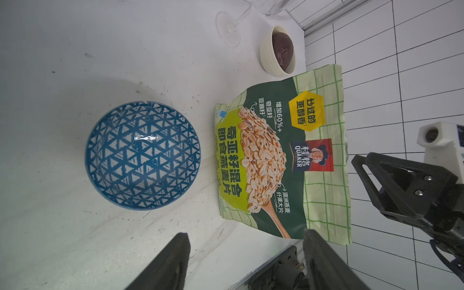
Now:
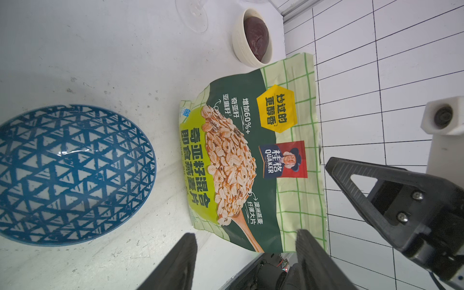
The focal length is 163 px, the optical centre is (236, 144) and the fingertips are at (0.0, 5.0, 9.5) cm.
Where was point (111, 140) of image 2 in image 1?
[165, 133]
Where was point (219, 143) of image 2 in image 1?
[253, 139]
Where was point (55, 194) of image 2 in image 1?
[126, 172]
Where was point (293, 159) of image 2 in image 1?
[321, 154]
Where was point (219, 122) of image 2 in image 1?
[254, 122]
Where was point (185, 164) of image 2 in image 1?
[220, 158]
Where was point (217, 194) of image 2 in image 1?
[249, 185]
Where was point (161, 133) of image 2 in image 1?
[200, 131]
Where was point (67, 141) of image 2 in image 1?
[136, 131]
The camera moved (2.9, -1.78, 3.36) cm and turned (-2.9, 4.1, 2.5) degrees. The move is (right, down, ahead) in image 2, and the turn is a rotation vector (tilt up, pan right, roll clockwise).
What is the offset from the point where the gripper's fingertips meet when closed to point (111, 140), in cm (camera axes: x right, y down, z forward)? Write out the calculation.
Match in image 1: (165, 133)
Lens distortion: small
With the camera's turn undone = (165, 133) rotated by (2.9, -4.1, -2.5) degrees = (150, 128)
Disparity in x = 150 - 111 = 39 px
Pixels from centre = 150 - 236 = -86 px
Depth = (focal length * move right - pixels from centre * move ahead) / disparity = (163 * 2.9 - (-86) * 3.36) / 39 = (472.7 - (-288.96)) / 39 = 761.66 / 39 = 19.5 cm
Right of the camera ~ -15.2 cm
Down from the camera ~ -0.5 cm
From the fingertips = (right, down, depth) - fingertips = (-15.2, -0.5, 19.5) - (0.0, 5.0, 9.5) = (-15.2, -5.5, 10.0) cm
Would the fingertips close on that exact spot? no
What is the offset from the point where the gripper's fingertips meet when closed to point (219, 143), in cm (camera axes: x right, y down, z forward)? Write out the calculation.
Match in image 1: (253, 139)
Lens distortion: small
With the camera's turn undone = (253, 139) rotated by (2.9, -4.1, -2.5) degrees = (241, 130)
Disparity in x = 241 - 219 = 22 px
Pixels from centre = 241 - 236 = 5 px
Depth = (focal length * move right - pixels from centre * move ahead) / disparity = (163 * 2.9 - 5 * 3.36) / 22 = (472.7 - 16.8) / 22 = 455.9 / 22 = 20.7 cm
Right of the camera = (x - centre x) * depth / focal length = (219 - 236) * 20.7 / 163 = -2.2 cm
Down from the camera = (y - centre y) * depth / focal length = (143 - 144) * 20.7 / 163 = -0.1 cm
From the fingertips = (right, down, depth) - fingertips = (-2.2, -0.1, 20.7) - (0.0, 5.0, 9.5) = (-2.2, -5.1, 11.2) cm
Would the fingertips close on that exact spot? no
